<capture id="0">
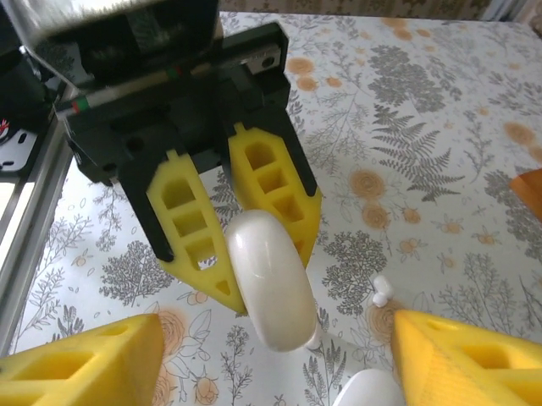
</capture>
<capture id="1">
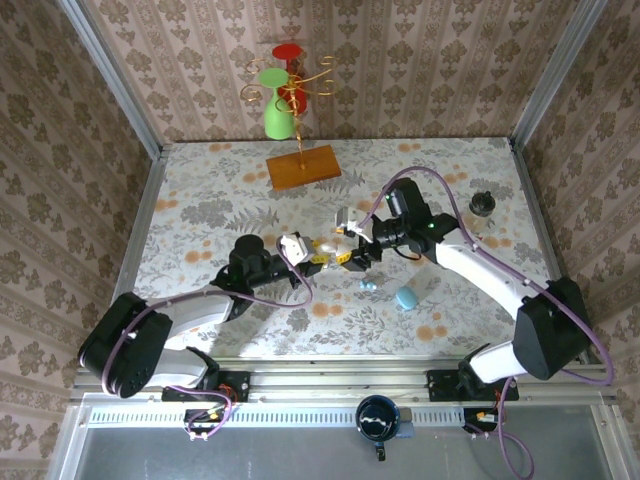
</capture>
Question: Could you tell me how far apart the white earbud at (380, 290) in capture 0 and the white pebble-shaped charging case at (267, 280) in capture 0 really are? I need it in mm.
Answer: 223

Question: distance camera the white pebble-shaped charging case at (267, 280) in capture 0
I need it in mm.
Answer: 96

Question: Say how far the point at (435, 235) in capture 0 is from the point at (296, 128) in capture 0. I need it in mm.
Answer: 198

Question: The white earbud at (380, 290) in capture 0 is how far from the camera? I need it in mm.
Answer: 289

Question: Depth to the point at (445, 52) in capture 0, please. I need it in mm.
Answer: 523

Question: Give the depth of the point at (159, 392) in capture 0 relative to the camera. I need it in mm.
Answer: 245

